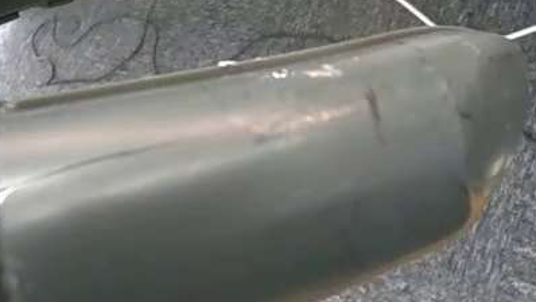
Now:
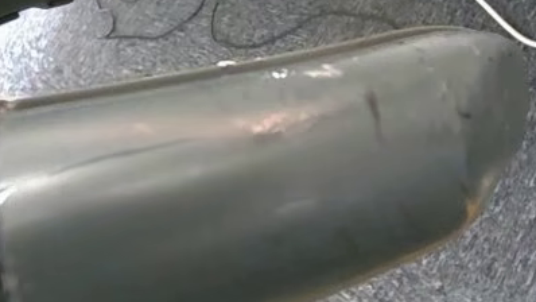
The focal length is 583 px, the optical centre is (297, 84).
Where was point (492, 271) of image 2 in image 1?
[453, 265]
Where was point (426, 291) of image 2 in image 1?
[392, 294]
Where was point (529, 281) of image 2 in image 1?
[489, 268]
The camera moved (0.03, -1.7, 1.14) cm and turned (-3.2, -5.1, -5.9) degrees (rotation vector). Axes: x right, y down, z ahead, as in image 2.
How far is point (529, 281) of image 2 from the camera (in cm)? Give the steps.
Same point in image 1: (489, 268)
Lens distortion: small
With the camera's turn undone = (489, 268) rotated by (3.2, 5.1, 5.9) degrees = (526, 260)
Parallax in y = 260 - 281 = -21 px
Pixels from centre = 260 - 84 = 176 px
Depth = (focal length × move down - pixels from centre × move ahead) / parallax = (583 × (-1.7) - 176 × 1.14) / (-21) = (-991.1 - 200.64) / (-21) = -1191.74 / (-21) = 56.7 cm
